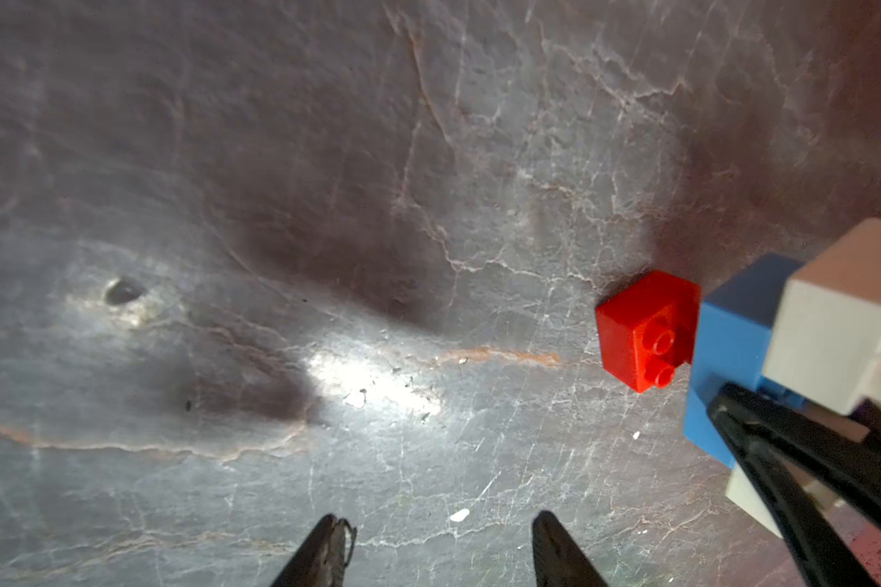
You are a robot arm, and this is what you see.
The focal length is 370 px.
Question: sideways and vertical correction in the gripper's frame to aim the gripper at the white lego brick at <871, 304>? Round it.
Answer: Right by 4 in and up by 2 in

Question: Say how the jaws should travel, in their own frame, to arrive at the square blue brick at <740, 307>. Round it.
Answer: Right by 3 in, up by 2 in and forward by 1 in

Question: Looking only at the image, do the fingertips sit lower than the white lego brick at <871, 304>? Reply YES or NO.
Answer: YES

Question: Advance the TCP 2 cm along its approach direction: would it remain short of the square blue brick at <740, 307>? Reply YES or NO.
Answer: YES

